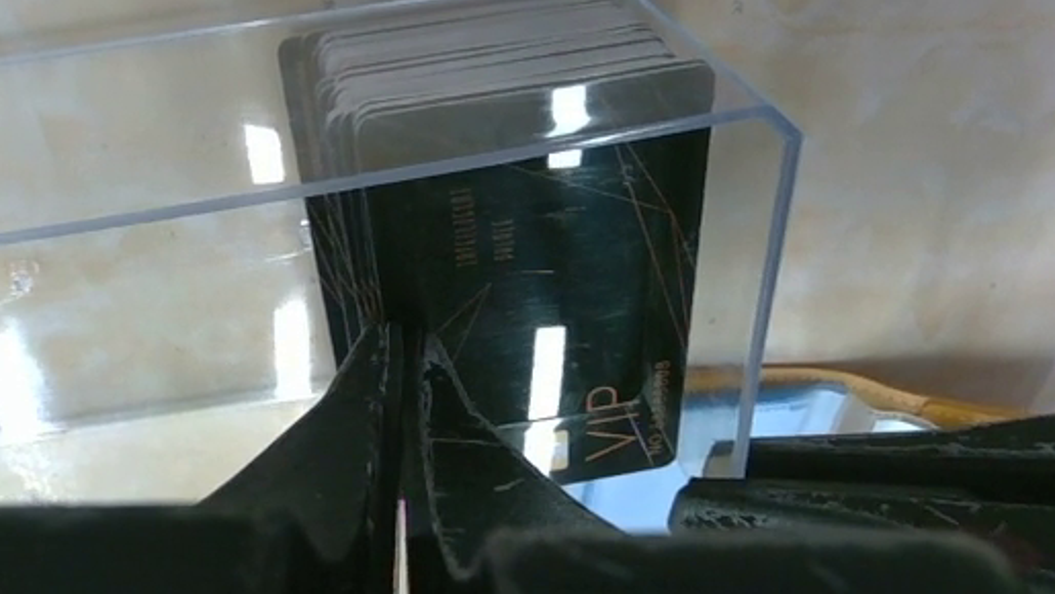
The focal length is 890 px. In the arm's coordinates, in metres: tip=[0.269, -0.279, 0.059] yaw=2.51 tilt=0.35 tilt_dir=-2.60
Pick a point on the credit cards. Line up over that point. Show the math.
Credit cards: pixel (500, 78)
Where the gripper would land: (370, 224)
Gap right in the picture ≈ 0.016 m
Gap up in the picture ≈ 0.045 m
Picture right, in the arm's axes = (cos(yaw), sin(yaw)) = (cos(2.51), sin(2.51)) = (-0.807, 0.590)
Picture up, in the arm's axes = (-sin(yaw), cos(yaw)) = (-0.590, -0.807)
Move = gap right × picture right + gap up × picture up = 0.016 × (-0.807, 0.590) + 0.045 × (-0.590, -0.807) = (-0.039, -0.027) m
New position = tip + move = (0.269, -0.279) + (-0.039, -0.027) = (0.230, -0.306) m
Length of the move = √((-0.039)² + (-0.027)²) = 0.047 m
Already lined up (within 0.02 m)? 0.047 ≥ 0.02, so no
